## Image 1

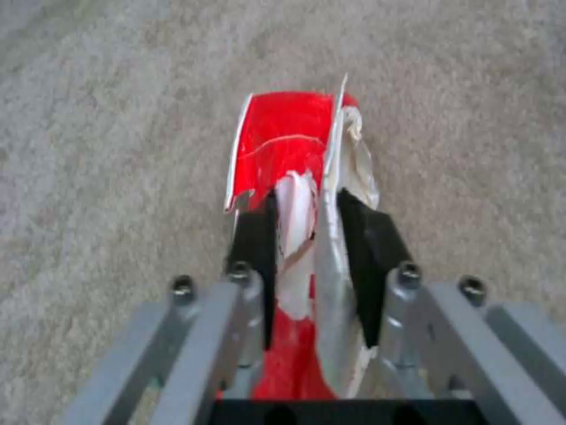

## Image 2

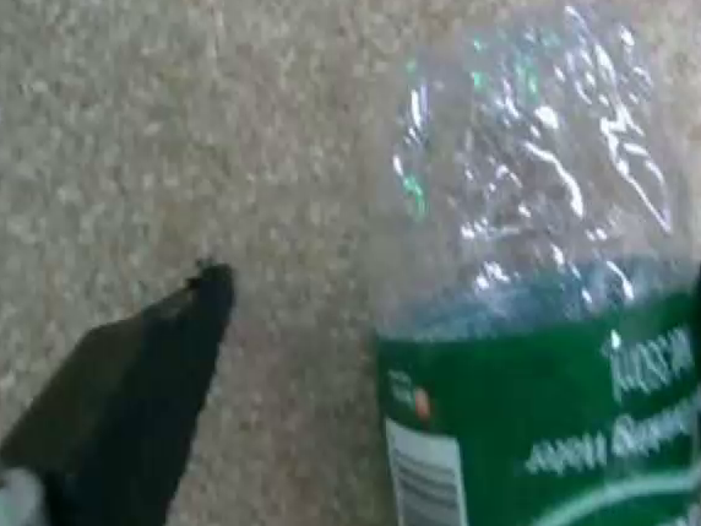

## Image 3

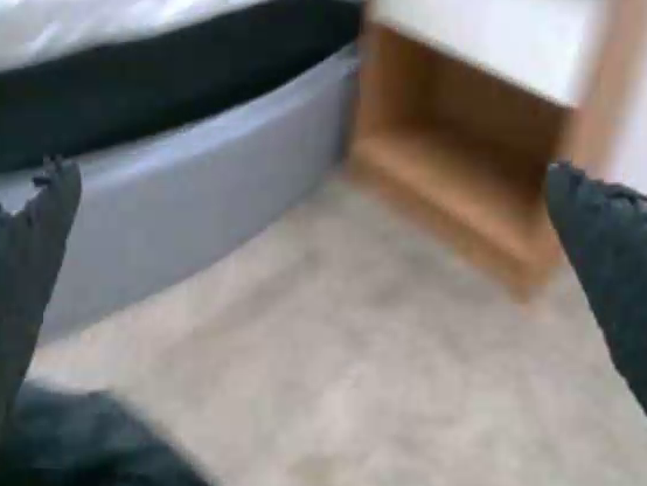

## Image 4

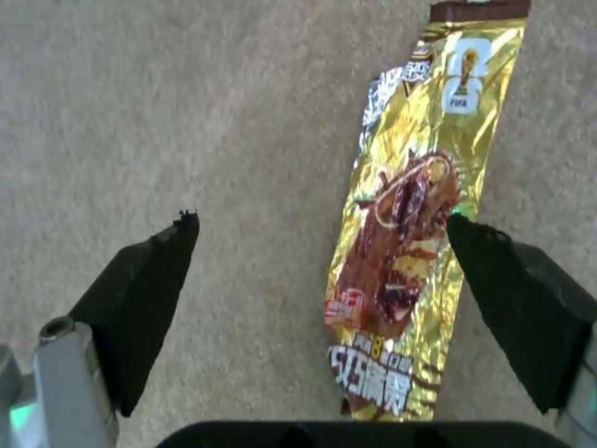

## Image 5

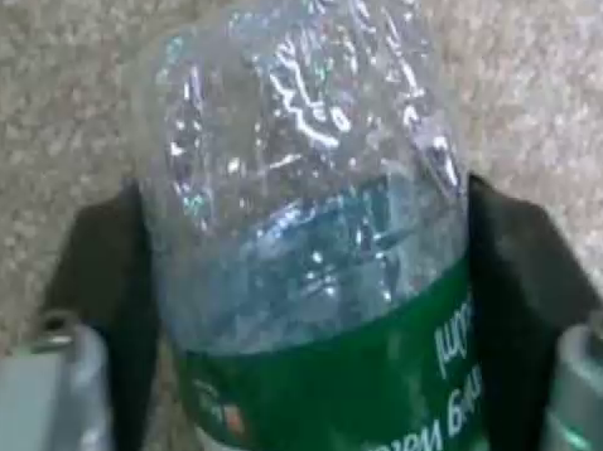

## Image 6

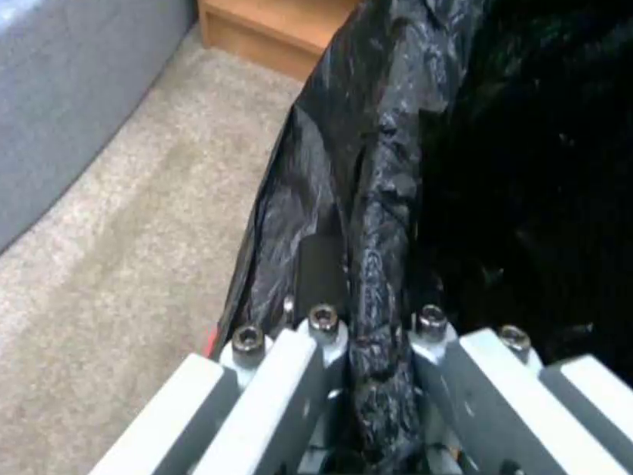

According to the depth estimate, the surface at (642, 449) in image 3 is 33 inches from the camera.
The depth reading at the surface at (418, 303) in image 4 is 6 inches.
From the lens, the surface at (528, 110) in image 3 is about 46 inches away.
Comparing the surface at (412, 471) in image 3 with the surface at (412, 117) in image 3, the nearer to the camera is the surface at (412, 471) in image 3.
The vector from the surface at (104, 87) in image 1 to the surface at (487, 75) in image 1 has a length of 11 inches.
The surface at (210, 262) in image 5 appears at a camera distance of 4 inches.
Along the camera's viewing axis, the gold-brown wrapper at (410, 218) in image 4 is 6 inches out.
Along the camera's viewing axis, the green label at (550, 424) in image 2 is 4 inches out.
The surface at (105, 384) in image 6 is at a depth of 15 inches.
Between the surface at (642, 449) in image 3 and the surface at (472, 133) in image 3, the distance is 23 inches.
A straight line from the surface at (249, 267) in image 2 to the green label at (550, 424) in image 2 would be 3 inches long.
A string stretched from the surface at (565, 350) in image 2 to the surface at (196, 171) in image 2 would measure 3 inches.
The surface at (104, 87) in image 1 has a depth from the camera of 8 inches.
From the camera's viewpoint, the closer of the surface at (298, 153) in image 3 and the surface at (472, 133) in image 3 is the surface at (298, 153) in image 3.
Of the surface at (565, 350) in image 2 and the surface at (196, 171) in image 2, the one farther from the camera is the surface at (196, 171) in image 2.
